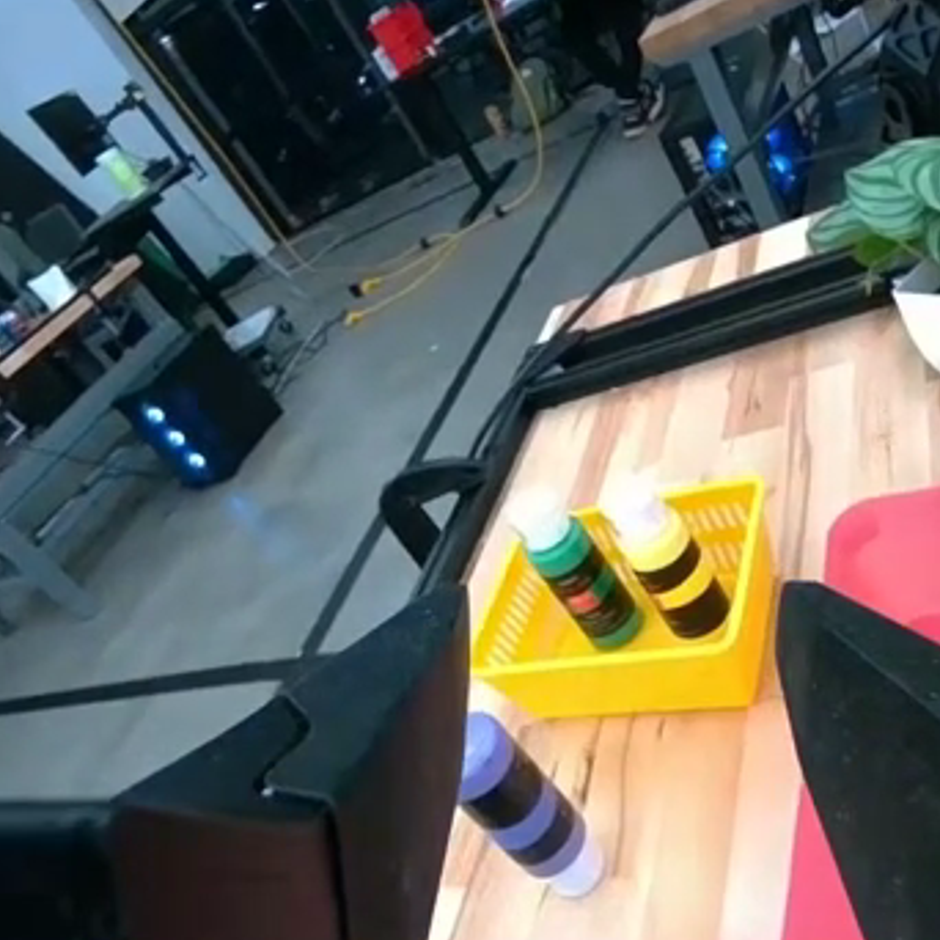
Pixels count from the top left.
### After a 170 millimetres push forward along its pointing axis, is the end effector still shy of the white cap at <633, 504>?
Yep

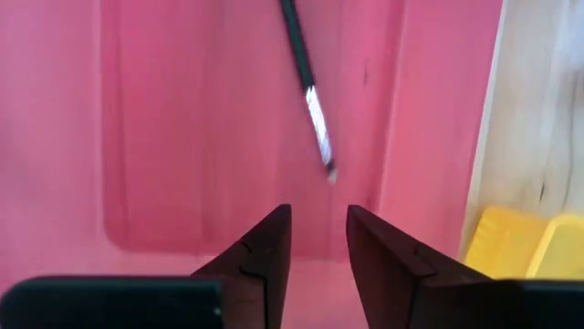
### After a 200 millimetres push forward along its pointing axis, is the end effector still shy of the brush?
Nope

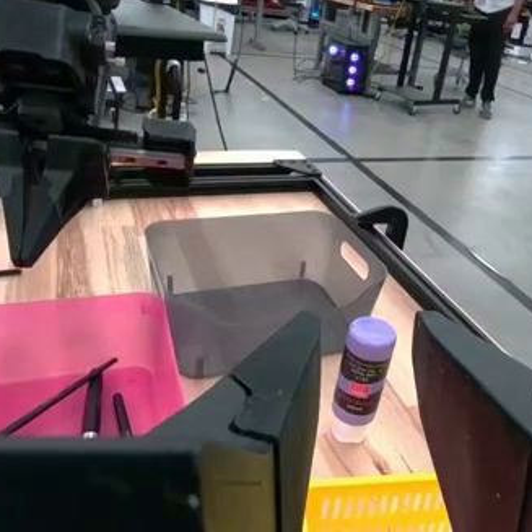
### After a 330 millimetres push forward along its pointing axis, is the end effector still shy of the yellow tray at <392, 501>?
Nope

